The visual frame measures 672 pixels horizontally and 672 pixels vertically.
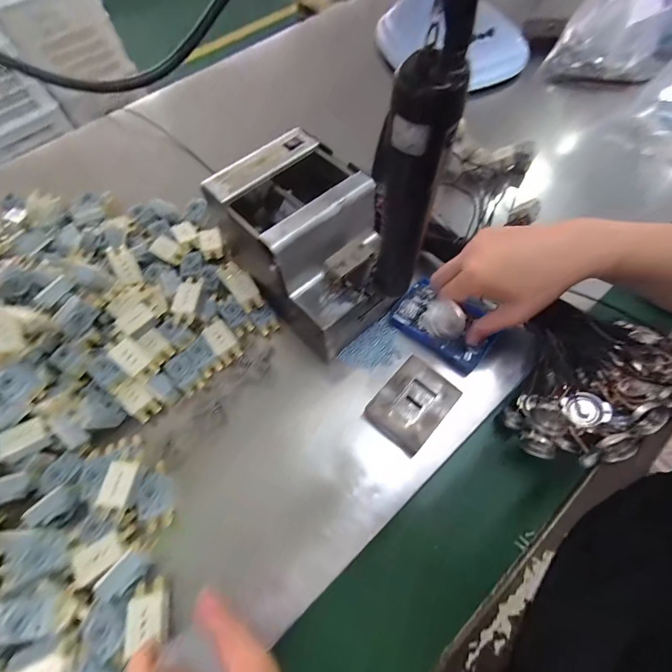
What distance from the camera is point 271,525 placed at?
0.398 metres

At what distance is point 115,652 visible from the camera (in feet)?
0.914

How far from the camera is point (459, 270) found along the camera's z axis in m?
0.325

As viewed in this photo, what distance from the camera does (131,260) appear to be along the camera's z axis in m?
0.442

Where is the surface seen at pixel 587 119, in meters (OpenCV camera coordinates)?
(0.575, -0.496, 0.795)

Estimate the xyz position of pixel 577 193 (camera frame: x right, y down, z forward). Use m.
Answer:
(0.615, -0.363, 0.885)

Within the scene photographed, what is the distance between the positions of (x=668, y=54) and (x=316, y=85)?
0.701 metres

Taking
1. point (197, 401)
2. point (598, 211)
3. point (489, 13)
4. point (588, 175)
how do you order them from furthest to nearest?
point (598, 211), point (588, 175), point (489, 13), point (197, 401)

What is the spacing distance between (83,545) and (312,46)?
56.4 centimetres

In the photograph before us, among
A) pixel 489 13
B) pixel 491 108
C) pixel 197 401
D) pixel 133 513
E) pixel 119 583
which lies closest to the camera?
pixel 119 583

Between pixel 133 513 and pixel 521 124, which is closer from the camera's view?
pixel 133 513

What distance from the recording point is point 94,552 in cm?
30.4

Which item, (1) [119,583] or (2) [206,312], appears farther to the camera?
(2) [206,312]

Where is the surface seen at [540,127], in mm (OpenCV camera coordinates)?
(469, -479, 798)

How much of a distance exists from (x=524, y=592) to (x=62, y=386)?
1.627 feet

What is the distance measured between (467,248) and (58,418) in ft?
1.397

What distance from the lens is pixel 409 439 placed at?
0.331 meters

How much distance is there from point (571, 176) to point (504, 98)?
27.0 centimetres

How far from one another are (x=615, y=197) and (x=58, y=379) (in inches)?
48.76

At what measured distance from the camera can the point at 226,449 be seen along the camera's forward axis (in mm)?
422

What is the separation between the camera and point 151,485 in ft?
1.082

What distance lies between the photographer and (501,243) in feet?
1.022

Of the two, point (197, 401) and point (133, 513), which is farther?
point (197, 401)
